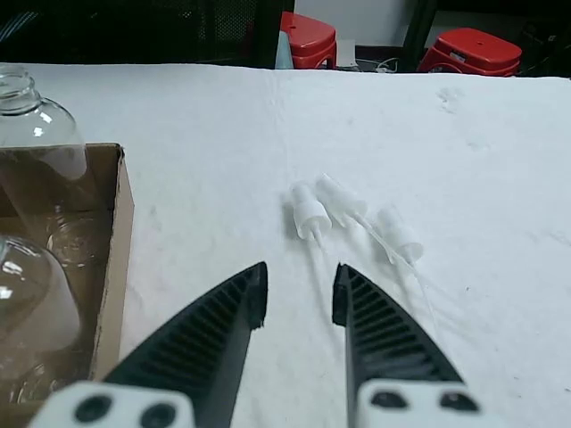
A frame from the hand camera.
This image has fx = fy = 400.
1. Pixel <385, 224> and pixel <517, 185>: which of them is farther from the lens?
Pixel <517, 185>
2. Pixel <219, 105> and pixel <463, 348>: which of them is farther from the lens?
Pixel <219, 105>
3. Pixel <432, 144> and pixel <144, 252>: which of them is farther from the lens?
Pixel <432, 144>
